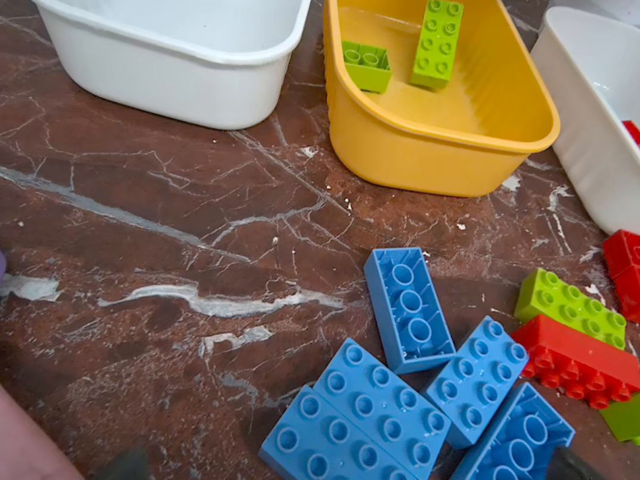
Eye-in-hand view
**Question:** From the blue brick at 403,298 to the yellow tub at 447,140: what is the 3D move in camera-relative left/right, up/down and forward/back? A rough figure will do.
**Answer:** 3 centimeters to the right; 9 centimeters up; 2 centimeters forward

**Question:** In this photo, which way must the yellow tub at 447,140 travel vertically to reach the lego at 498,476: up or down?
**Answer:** Down

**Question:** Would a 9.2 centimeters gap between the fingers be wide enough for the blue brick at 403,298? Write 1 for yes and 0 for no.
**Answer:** 1

